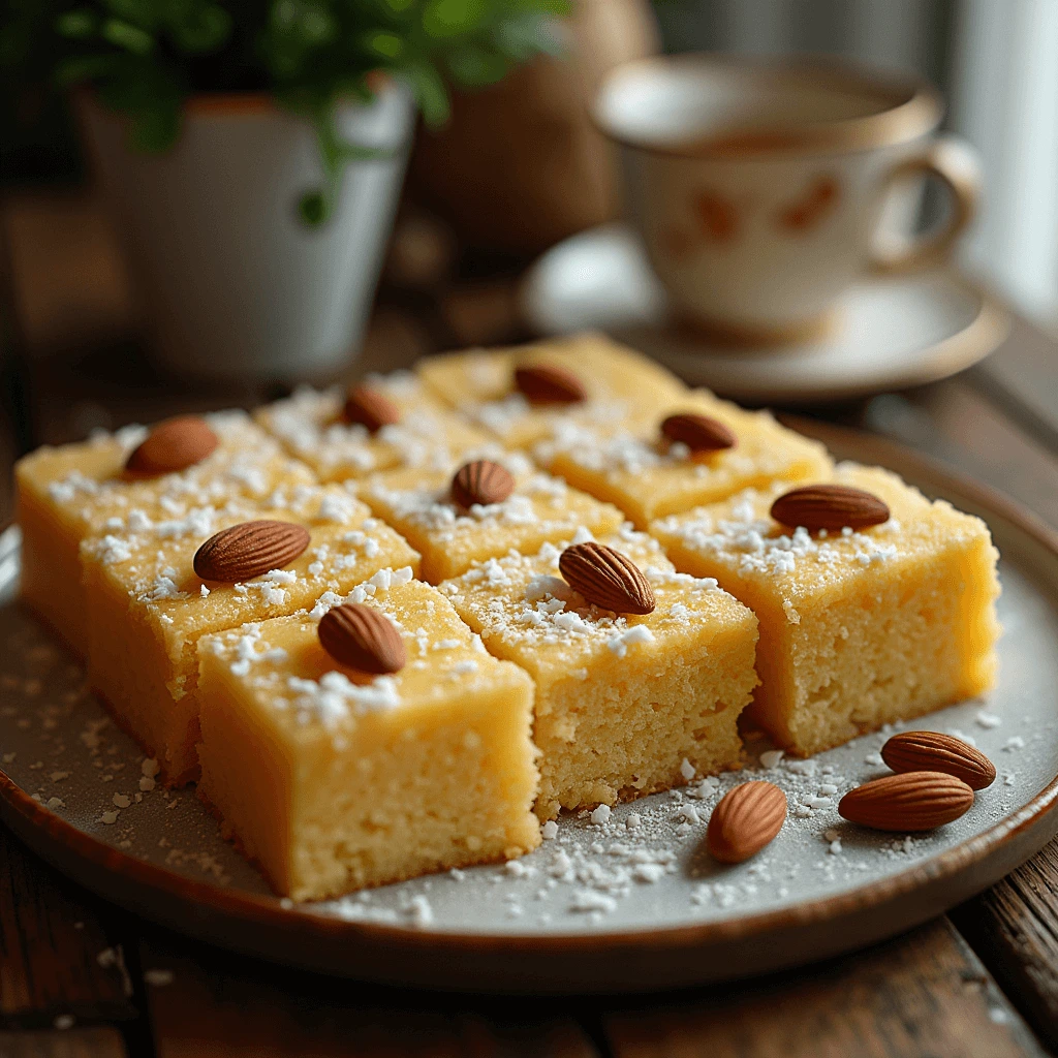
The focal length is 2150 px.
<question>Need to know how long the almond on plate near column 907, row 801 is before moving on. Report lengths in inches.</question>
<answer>1.0 inches</answer>
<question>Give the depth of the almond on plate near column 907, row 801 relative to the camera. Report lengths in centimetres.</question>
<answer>41.8 centimetres</answer>
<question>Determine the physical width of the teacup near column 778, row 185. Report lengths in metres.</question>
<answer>0.095 metres</answer>
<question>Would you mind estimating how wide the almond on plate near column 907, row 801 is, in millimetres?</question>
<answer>11 millimetres</answer>
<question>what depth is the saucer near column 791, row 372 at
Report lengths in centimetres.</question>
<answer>57.5 centimetres</answer>
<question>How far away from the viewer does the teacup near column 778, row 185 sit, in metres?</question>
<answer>0.563 metres</answer>
